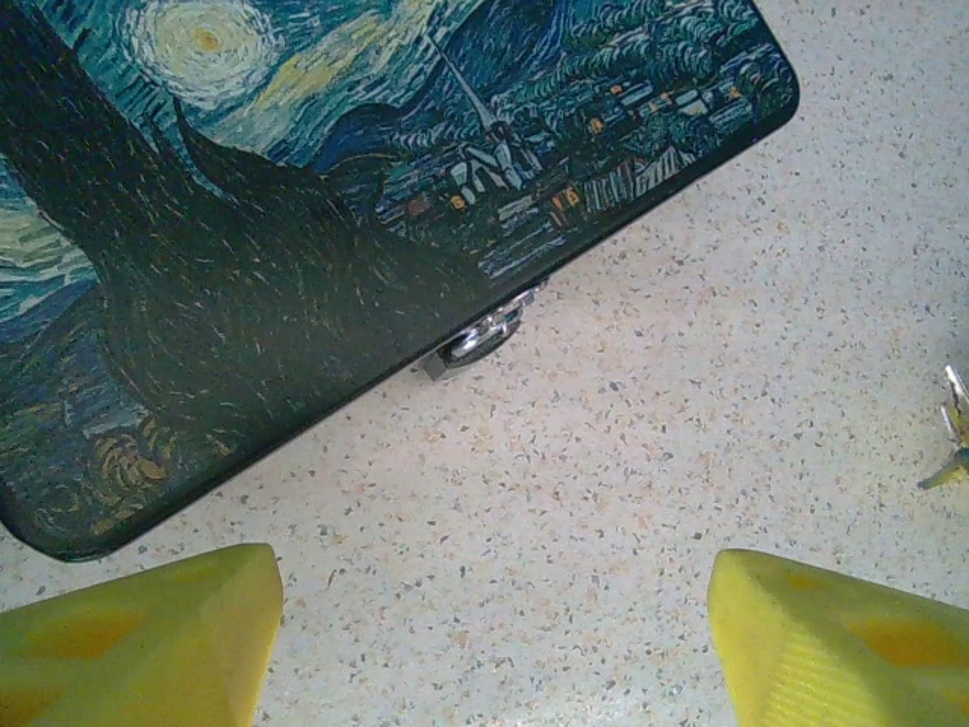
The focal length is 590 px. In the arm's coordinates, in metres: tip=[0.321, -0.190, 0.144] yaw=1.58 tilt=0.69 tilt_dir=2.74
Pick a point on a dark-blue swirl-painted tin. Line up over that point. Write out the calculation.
Dark-blue swirl-painted tin: pixel (302, 199)
Where the gripper would land: (382, 506)
Gap right in the picture ≈ -0.032 m
Gap up in the picture ≈ 0.078 m
Picture right, in the arm's axes = (cos(yaw), sin(yaw)) = (cos(1.58), sin(1.58)) = (-0.009, 1.000)
Picture up, in the arm's axes = (-sin(yaw), cos(yaw)) = (-1.000, -0.009)
Move = gap right * picture right + gap up * picture up = -0.032 * (-0.009, 1.000) + 0.078 * (-1.000, -0.009) = (-0.078, -0.033) m
Target = tip + move = (0.321, -0.190) + (-0.078, -0.033) = (0.243, -0.223) m
Distance to move = sqrt((-0.078)^2 + (-0.033)^2) = 0.085 m
Lined up already (within 0.02 m)? 0.085 >= 0.02, so no
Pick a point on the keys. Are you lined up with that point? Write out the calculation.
Keys: pixel (954, 430)
Where the gripper would land: (382, 506)
Gap right in the picture ≈ 0.290 m
Gap up in the picture ≈ 0.031 m
Picture right, in the arm's axes = (cos(yaw), sin(yaw)) = (cos(1.58), sin(1.58)) = (-0.009, 1.000)
Picture up, in the arm's axes = (-sin(yaw), cos(yaw)) = (-1.000, -0.009)
Move = gap right * picture right + gap up * picture up = 0.290 * (-0.009, 1.000) + 0.031 * (-1.000, -0.009) = (-0.034, 0.290) m
Target = tip + move = (0.321, -0.190) + (-0.034, 0.290) = (0.287, 0.100) m
Distance to move = sqrt((-0.034)^2 + 0.290^2) = 0.292 m
Lined up (within 0.02 m)? 0.292 >= 0.02, so no
